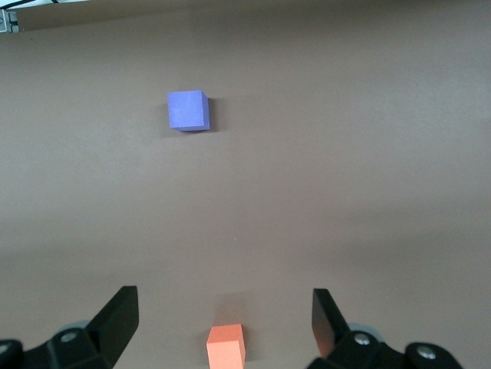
Q1. The blue block located at column 188, row 105: nearer than 11 inches to the end effector's fingertips?
A1. no

Q2. Would a 6 inches advance of the TCP along its approach vector fall short of the orange block located at column 225, row 347?
A2. yes

Q3. Operator question: how far should I jog the arm left/right and up/down to center on the orange block located at column 225, row 347, in inches? A rough figure will do.
A3. The offset is 1 inch left and 11 inches down.

